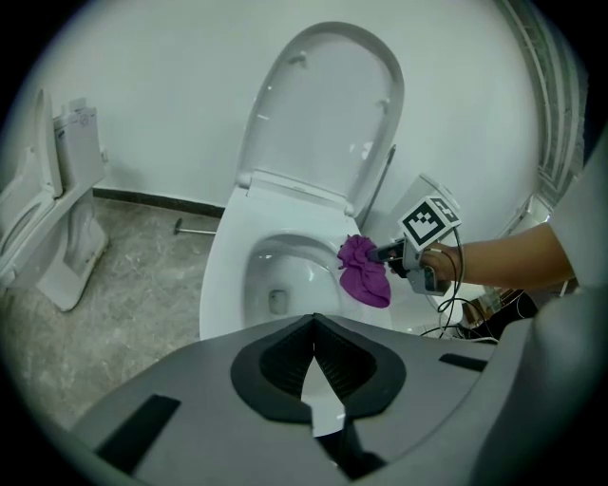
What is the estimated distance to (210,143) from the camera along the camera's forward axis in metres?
0.559

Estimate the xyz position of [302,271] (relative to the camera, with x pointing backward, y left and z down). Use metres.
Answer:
(-0.474, 0.022, 0.099)

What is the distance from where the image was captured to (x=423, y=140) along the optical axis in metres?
0.616

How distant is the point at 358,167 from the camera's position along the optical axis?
42.7cm

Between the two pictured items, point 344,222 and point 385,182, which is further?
point 385,182

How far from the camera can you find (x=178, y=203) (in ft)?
2.415

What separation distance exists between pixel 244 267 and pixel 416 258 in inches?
11.40

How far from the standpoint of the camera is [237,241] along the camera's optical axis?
0.260 m

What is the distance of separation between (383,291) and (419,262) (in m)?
0.112

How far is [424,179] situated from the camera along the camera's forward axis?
52.0cm

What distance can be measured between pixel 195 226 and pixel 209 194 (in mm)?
220

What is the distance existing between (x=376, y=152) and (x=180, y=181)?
1020 mm

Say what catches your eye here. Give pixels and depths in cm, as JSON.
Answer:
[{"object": "raised lid", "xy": [323, 114], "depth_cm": 31.6}]

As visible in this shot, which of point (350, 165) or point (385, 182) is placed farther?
point (385, 182)

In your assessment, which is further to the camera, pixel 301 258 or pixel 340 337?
pixel 301 258

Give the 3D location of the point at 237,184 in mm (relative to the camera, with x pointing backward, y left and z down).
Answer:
(-350, 195, -156)

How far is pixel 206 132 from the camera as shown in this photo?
515 millimetres

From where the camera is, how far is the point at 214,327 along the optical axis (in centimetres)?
15.9
